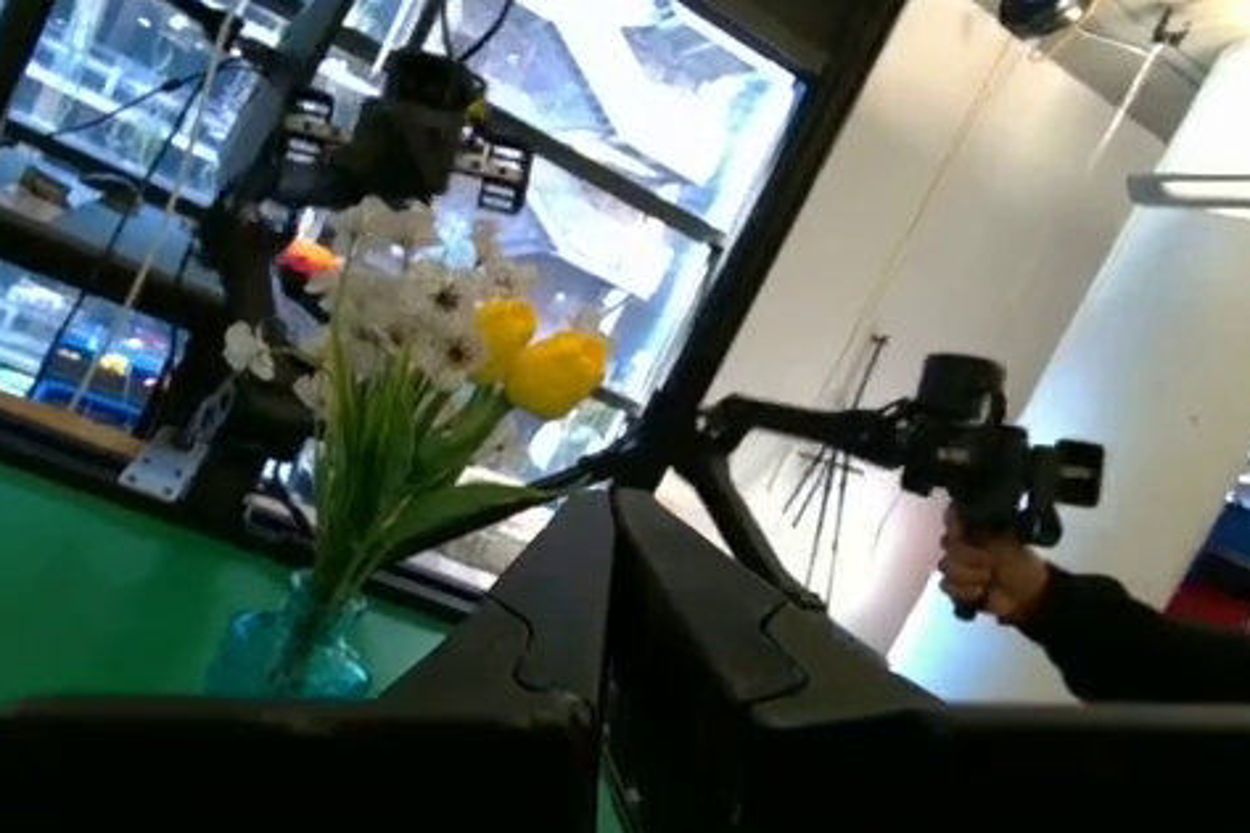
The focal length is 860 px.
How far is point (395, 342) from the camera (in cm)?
38.5
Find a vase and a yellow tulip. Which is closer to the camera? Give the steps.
Vase: pixel (289, 659), depth ≈ 46.9 cm
Yellow tulip: pixel (558, 368), depth ≈ 38.9 cm
Comparison: 38.9 < 46.9
Closer: yellow tulip
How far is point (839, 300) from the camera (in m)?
3.73
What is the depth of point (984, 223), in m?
3.79
